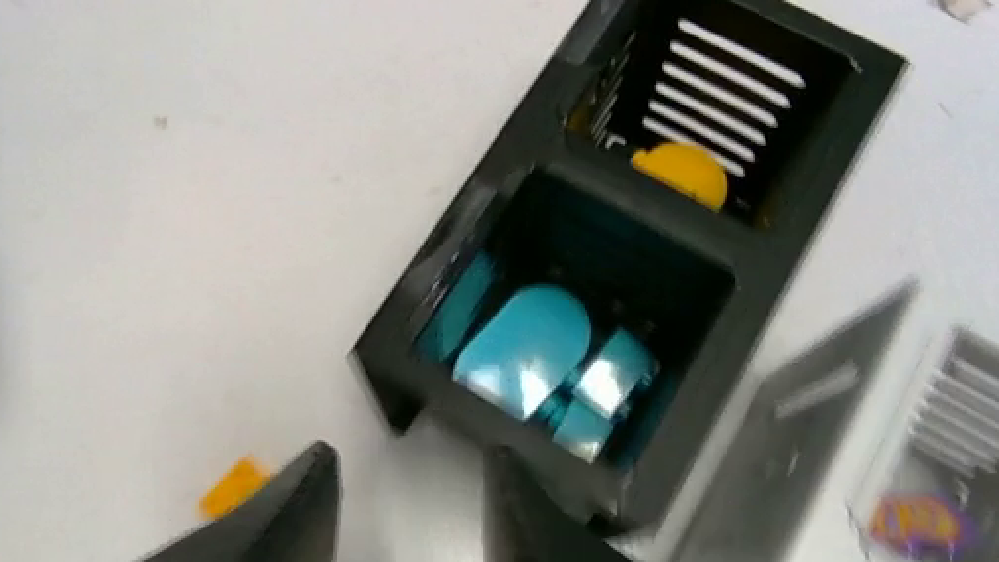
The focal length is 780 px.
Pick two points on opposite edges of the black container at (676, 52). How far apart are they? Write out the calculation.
Physical size ≈ 10.3 cm
Edge pixels: (484, 156), (771, 310)
Size in the image = √((771 - 484)² + (310 - 156)²) = 326 px
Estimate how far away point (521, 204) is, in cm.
26.4
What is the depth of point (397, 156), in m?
0.401
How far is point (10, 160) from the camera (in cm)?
40.4
